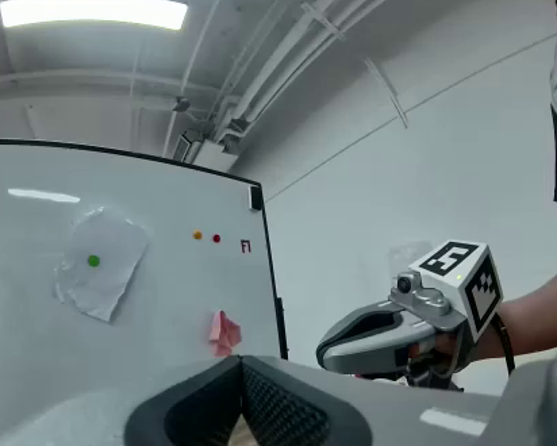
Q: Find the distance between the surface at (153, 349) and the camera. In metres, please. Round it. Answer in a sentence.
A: The surface at (153, 349) lies at roughly 0.5 meters from the camera.
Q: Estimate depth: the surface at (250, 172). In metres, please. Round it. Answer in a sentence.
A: Seen from the camera, the surface at (250, 172) lies at a depth of 2.7 meters.
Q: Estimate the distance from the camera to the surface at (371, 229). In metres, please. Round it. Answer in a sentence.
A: The surface at (371, 229) sits 1.5 meters from the camera.
